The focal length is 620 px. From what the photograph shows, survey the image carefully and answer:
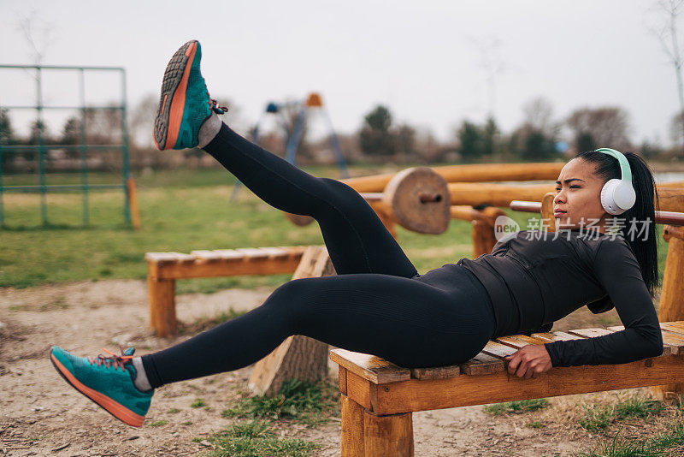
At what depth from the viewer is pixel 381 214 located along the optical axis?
4.89m

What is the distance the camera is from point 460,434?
3.07m

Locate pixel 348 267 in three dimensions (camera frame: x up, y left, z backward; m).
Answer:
(-0.14, -0.02, -2.24)

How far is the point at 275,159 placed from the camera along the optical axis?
2.07 m

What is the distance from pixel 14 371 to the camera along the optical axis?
3.85 m

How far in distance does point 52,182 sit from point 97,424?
1662cm

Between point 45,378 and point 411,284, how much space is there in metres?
2.81

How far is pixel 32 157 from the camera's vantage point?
585 inches

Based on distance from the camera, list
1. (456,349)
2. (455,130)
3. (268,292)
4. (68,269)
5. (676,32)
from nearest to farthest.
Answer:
(456,349) < (676,32) < (268,292) < (68,269) < (455,130)

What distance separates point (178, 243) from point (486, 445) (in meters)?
7.38

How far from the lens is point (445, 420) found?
3.27 metres

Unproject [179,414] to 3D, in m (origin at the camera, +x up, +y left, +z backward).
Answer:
(-0.98, 0.86, -3.28)

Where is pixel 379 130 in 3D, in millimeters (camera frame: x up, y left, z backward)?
(4657, -1769, -29422)

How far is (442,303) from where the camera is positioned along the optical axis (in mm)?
1918

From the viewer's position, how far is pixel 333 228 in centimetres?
215

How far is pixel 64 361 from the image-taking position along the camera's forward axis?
174cm

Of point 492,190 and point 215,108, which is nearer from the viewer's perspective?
point 215,108

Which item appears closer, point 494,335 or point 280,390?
point 494,335

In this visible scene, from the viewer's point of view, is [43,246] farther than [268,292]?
Yes

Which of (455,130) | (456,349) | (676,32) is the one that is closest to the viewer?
(456,349)

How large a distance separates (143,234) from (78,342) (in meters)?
6.14

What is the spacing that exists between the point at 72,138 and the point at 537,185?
11.9m

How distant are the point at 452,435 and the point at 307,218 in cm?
279
